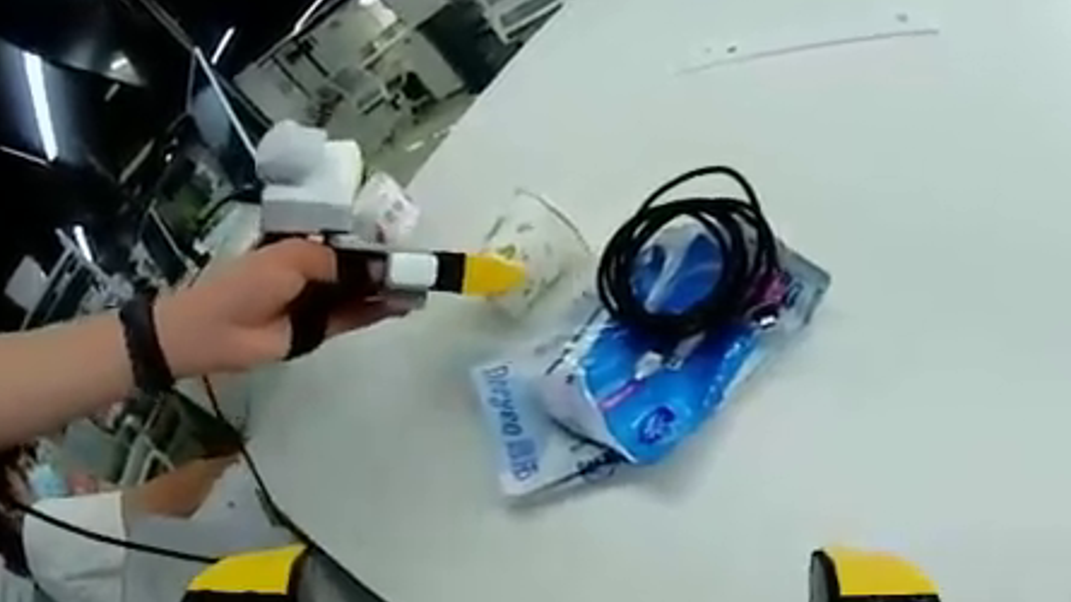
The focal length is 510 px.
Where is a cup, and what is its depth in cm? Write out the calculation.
Position in the image: (533, 234)
Opposite edges: (494, 226), (552, 284)
Apparent size = sqrt((552 - 494)^2 + (284 - 226)^2) = 82 px
True size: about 6.0 cm
Depth = focal length * true size / apparent size = 510 * 6.0 / 82 = 37.3 cm
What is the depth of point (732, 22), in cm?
51.9
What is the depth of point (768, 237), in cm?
25.3
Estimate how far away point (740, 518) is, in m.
0.211
